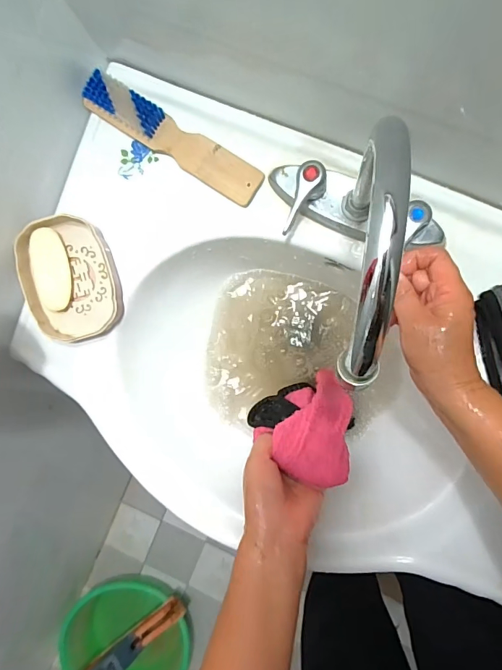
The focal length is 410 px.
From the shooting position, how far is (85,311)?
46.0 cm

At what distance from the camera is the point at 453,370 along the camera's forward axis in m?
0.325

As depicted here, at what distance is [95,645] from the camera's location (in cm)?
123.2

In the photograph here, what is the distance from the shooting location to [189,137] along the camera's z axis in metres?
0.430

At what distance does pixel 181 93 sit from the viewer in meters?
0.433

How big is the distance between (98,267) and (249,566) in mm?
336

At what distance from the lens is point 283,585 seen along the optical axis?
1.104 ft

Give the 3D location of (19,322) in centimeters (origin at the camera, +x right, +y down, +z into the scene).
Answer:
(-27.0, -1.5, 47.5)

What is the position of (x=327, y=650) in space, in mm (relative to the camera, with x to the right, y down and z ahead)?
(105, 434, 562)

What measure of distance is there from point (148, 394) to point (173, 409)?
3.5cm

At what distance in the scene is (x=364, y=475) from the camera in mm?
482

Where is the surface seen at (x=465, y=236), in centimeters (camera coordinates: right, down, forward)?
(20.9, -9.5, 39.7)

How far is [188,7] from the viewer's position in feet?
1.498

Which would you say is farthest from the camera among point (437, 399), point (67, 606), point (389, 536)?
point (67, 606)

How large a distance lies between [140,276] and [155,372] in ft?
0.385

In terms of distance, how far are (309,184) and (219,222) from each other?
11.9 centimetres

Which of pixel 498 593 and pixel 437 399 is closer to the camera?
pixel 437 399

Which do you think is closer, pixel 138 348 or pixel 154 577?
pixel 138 348

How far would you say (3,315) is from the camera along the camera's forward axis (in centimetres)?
46.3

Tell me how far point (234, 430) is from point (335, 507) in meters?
0.150

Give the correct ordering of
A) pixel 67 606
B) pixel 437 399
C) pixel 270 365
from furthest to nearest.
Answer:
1. pixel 67 606
2. pixel 270 365
3. pixel 437 399

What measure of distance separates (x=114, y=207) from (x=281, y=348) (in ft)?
0.844
